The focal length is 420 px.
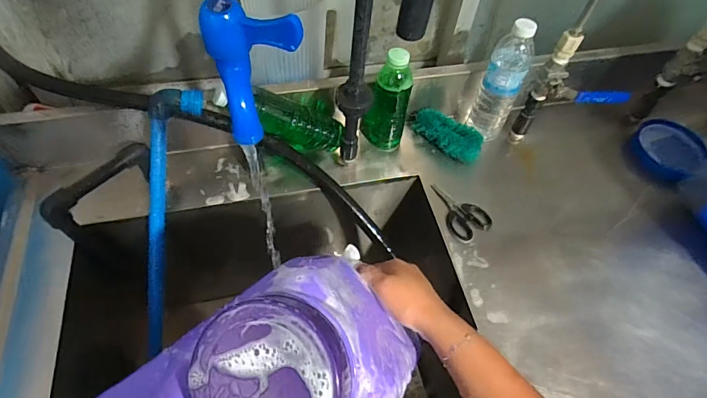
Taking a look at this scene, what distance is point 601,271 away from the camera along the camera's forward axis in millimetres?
609

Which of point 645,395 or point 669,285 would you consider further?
point 669,285

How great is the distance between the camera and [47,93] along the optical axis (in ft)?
2.326

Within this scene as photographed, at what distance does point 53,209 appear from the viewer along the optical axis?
52.0cm

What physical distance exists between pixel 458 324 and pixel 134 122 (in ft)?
1.772

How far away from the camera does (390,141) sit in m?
0.713

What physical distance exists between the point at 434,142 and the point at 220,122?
35.2 cm

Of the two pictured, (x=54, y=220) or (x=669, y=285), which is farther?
(x=669, y=285)

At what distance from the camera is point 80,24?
629 mm

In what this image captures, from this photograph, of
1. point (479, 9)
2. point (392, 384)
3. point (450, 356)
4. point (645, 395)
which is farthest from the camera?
point (479, 9)

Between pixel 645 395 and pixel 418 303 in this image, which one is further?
pixel 645 395

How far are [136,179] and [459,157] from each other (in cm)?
51.6

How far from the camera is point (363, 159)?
0.737m

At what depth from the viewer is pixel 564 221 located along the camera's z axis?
2.160ft

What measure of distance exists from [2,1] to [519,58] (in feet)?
2.447

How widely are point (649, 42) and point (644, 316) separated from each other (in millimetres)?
600

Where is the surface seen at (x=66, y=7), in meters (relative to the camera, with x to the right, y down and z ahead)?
(-0.428, -0.286, 0.621)

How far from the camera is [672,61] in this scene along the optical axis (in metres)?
0.696

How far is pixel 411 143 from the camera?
2.375 feet

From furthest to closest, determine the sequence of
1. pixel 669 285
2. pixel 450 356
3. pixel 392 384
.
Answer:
pixel 669 285 > pixel 450 356 > pixel 392 384

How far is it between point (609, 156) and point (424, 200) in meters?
0.385

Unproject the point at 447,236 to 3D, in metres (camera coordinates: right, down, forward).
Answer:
(0.142, 0.056, 0.627)

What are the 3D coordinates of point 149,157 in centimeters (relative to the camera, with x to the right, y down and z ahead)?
(-29.0, -5.9, 58.8)
